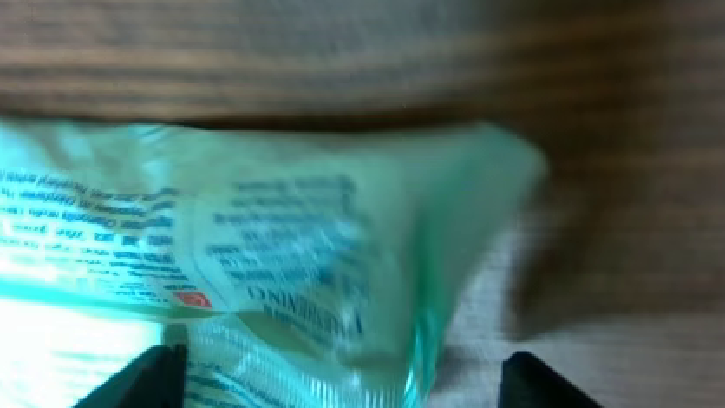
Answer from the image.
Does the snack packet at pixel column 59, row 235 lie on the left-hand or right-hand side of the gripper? Looks like left.
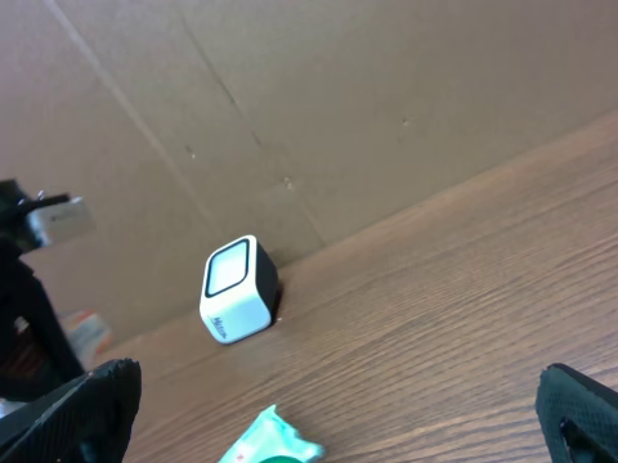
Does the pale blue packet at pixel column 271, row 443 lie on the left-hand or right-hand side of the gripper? Looks like left.
